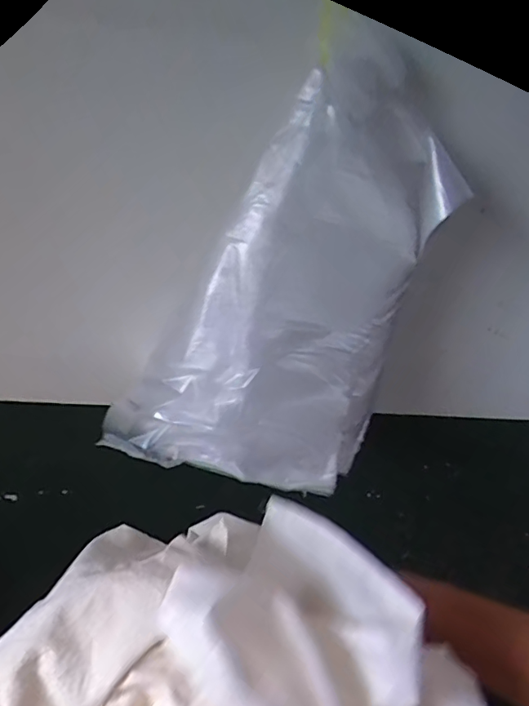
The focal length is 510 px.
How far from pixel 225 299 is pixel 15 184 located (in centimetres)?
42.7

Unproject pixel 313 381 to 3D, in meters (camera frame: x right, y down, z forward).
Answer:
(0.051, 0.030, 0.536)

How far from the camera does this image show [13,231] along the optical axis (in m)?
0.758

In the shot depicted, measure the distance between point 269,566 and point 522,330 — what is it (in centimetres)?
48.1

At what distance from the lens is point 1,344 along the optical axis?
82.2 cm

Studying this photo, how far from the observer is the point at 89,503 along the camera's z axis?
2.666ft

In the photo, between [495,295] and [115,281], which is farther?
[115,281]

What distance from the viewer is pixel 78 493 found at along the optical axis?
31.83 inches

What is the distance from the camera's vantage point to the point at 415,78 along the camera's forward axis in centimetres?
52.1

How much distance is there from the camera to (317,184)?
47.8cm

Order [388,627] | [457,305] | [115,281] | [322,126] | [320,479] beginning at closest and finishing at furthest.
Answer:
1. [388,627]
2. [322,126]
3. [320,479]
4. [457,305]
5. [115,281]

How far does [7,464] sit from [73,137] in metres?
0.494

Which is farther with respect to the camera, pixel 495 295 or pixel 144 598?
pixel 495 295

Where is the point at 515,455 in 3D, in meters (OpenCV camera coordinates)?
(0.380, 0.155, 0.777)

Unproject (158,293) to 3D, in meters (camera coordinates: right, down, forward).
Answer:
(-0.144, -0.081, 0.700)

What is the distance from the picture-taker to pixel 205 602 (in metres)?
0.305

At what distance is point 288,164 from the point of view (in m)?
0.476

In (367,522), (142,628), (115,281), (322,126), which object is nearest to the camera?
(142,628)

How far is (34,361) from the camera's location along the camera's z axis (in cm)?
82.6

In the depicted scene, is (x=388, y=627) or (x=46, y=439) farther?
(x=46, y=439)

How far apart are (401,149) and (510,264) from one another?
6.45 inches

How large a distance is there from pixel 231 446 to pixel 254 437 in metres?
0.026

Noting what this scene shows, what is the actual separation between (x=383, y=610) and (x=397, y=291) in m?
0.320
